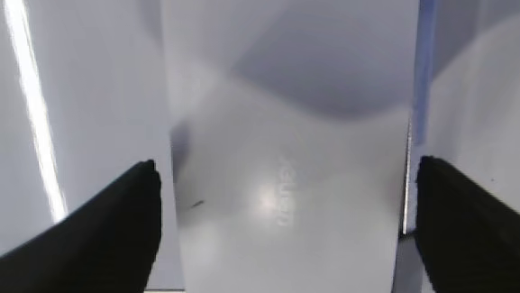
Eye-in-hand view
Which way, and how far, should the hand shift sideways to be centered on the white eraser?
0.001 metres to the right
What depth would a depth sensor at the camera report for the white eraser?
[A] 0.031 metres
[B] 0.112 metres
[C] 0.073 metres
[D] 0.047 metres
B
